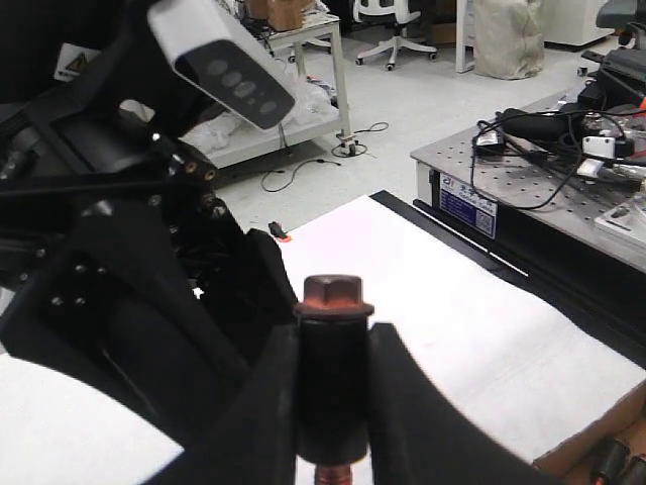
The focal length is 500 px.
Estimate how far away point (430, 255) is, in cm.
65.5
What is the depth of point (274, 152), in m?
2.94
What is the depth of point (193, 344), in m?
0.16
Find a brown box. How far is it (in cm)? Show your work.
Pixel: (286, 15)
Edges: (268, 15), (302, 15)
Span in pixels = 302 − 268 = 34 px
Physical span ≈ 15.4 cm
Depth = focal length × physical span ÷ span in pixels = 500 × 15.4 ÷ 34 = 226.5 cm
